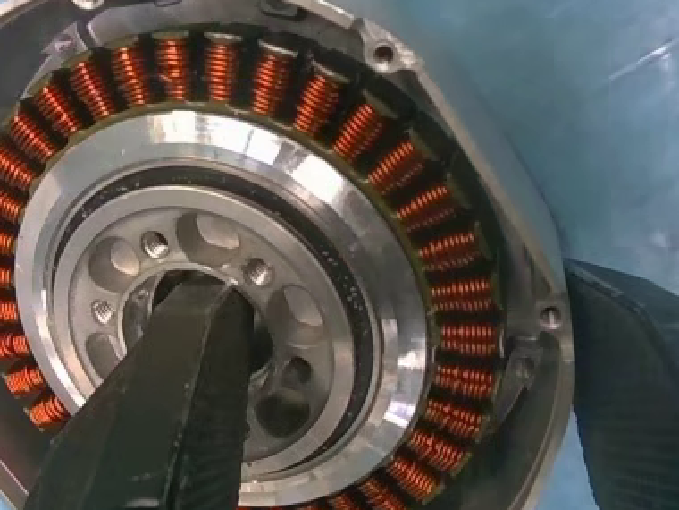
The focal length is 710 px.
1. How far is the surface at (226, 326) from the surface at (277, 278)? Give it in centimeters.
0.9
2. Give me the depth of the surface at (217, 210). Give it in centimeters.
9.0
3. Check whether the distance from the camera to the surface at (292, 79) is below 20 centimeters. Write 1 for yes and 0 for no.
1
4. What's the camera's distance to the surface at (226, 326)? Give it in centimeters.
9.1
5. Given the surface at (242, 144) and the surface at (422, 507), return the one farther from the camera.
surface at (422, 507)
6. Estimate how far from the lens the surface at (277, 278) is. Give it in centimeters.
9.4
